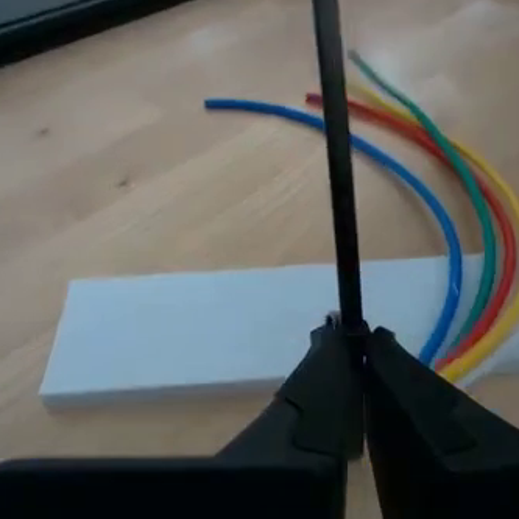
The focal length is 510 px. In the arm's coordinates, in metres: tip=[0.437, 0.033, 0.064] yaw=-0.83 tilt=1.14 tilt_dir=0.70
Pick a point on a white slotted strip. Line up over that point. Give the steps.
White slotted strip: at (201, 331)
Going straight down, the gripper lands at: (332, 477)
Error right in the picture ≈ -0.047 m
Error up in the picture ≈ 0.054 m
Picture right, in the arm's axes = (cos(yaw), sin(yaw)) = (cos(-0.83), sin(-0.83)) = (0.675, -0.738)
Picture up, in the arm's axes = (-sin(yaw), cos(yaw)) = (0.738, 0.675)
Move = error right × picture right + error up × picture up = -0.047 × (0.675, -0.738) + 0.054 × (0.738, 0.675) = (0.008, 0.071) m
New position = tip + move = (0.437, 0.033) + (0.008, 0.071) = (0.445, 0.104) m
Distance to move = √(0.008² + 0.071²) = 0.071 m
Lined up already (within 0.02 m)? 0.071 ≥ 0.02, so no
